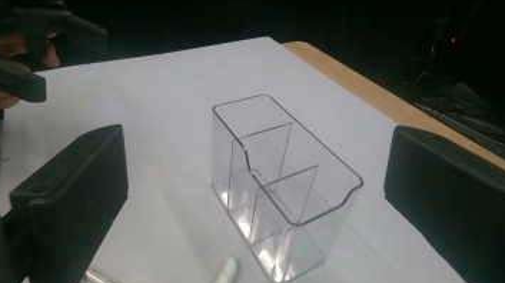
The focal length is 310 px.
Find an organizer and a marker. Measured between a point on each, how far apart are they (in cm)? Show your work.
Organizer: pixel (285, 187), depth ≈ 25.6 cm
Marker: pixel (229, 276), depth ≈ 24.9 cm
Gap in the image plane ≈ 8.4 cm
Depth gap = 25.6 − 24.9 = 0.7 cm
Total distance = √(gap in the image plane² + depth gap²) = √(8.4² + 0.7²) = 8.4 cm
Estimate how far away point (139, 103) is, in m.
0.454
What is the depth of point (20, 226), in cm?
5.8
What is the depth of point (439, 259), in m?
0.284
